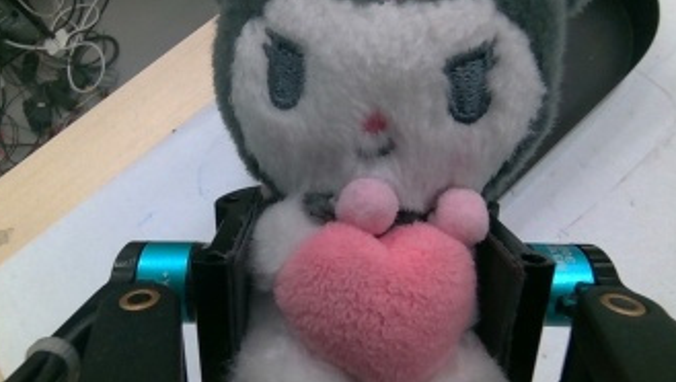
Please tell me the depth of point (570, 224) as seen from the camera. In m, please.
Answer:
0.287m
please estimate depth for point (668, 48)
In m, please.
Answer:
0.326m
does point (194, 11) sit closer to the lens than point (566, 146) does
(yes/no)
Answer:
no
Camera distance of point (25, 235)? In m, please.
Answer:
0.339m
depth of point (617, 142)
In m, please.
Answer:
0.304m
